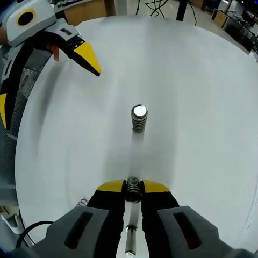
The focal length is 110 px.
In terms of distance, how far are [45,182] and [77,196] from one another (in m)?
0.07

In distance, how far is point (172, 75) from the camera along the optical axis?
0.18 meters

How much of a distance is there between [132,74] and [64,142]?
6.18 inches

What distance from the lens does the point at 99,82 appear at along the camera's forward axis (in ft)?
0.58

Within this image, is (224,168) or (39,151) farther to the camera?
(39,151)

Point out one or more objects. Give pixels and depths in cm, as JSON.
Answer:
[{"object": "held pin", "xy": [132, 189], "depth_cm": 9.5}]

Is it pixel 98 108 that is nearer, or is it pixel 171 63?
pixel 98 108

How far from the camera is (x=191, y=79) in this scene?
0.17 m

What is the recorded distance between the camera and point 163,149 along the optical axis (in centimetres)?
14.5

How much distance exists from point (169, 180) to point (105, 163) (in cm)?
8.8

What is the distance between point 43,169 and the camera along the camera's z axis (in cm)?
14.4

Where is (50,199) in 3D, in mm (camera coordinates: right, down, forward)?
(-133, 117, 130)

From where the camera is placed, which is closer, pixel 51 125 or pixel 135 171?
pixel 135 171

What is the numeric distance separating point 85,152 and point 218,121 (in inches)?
8.55

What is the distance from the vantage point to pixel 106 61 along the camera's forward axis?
0.631 feet

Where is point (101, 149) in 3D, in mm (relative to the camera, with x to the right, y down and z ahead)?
(-37, 27, 149)

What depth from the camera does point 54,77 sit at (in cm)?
19.4

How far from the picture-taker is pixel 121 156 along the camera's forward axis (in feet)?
0.48
